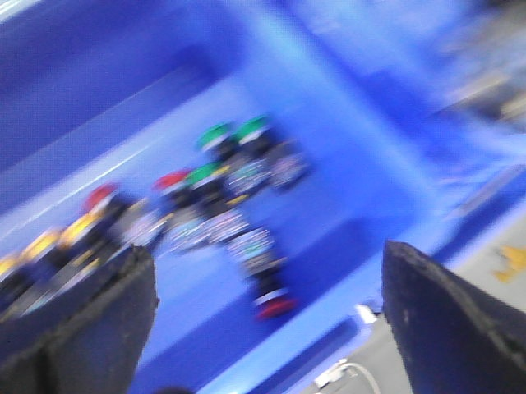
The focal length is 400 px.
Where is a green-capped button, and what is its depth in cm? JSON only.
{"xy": [207, 170], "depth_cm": 39.3}
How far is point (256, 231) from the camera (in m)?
0.371
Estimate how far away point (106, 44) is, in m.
0.381
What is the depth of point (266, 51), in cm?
31.6
